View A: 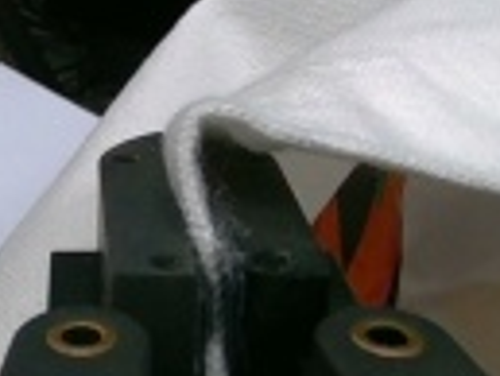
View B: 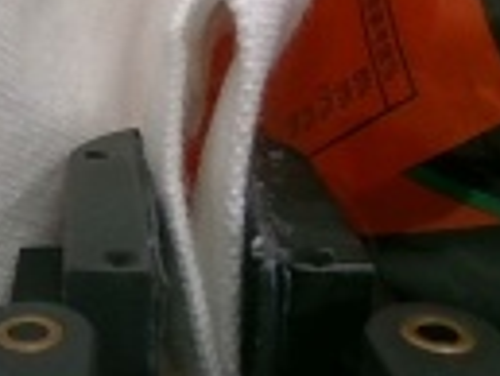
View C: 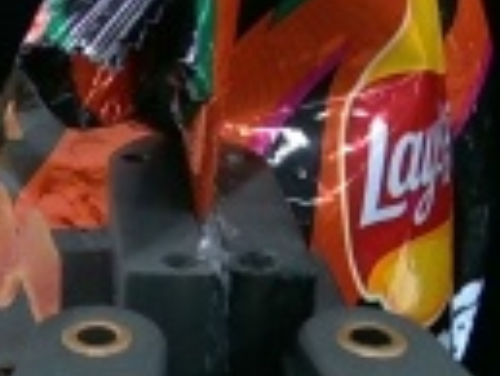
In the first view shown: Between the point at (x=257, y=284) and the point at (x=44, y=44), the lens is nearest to the point at (x=257, y=284).
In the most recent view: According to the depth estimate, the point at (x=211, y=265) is 8.7 centimetres from the camera.
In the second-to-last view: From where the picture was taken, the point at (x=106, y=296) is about 8.0 centimetres away.
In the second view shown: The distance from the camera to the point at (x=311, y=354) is 8.1 centimetres.
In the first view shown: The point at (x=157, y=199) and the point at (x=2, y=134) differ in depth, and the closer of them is the point at (x=157, y=199).
